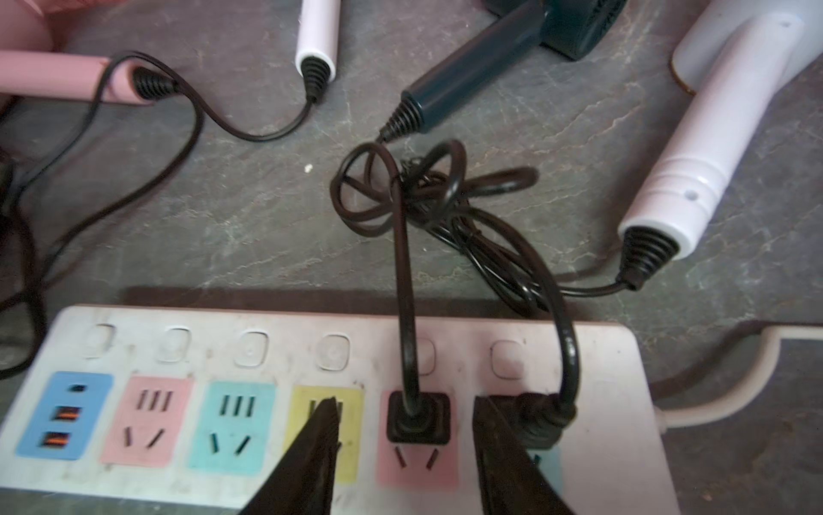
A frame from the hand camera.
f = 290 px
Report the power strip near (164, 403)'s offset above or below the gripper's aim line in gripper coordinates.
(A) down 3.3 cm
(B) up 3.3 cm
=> (A)
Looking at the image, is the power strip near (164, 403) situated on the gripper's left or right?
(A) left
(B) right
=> (A)
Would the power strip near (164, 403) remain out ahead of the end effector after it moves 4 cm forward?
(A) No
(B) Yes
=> (A)
